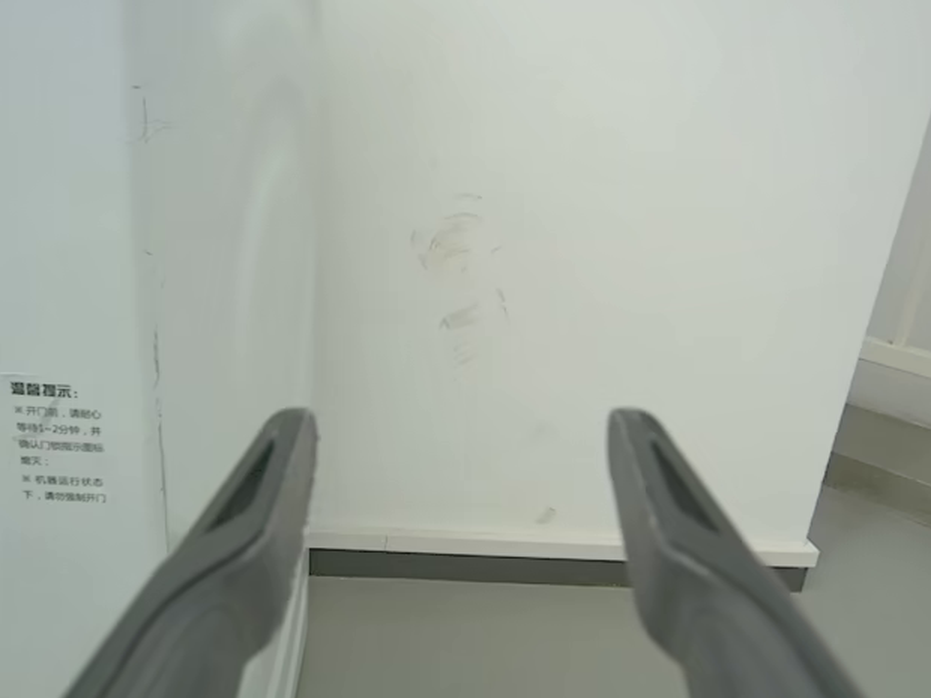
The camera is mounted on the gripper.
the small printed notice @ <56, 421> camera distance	26.3 cm
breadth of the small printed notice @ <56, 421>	3.4 cm
